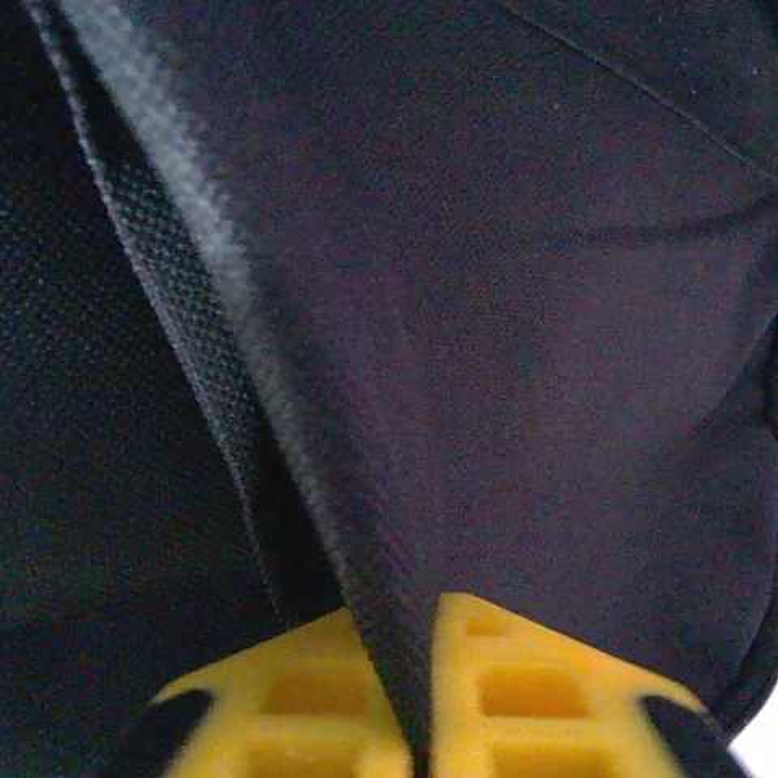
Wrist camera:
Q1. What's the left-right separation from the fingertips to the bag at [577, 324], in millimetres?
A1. 35 millimetres right

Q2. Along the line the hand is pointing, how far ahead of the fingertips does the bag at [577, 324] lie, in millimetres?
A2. 67 millimetres

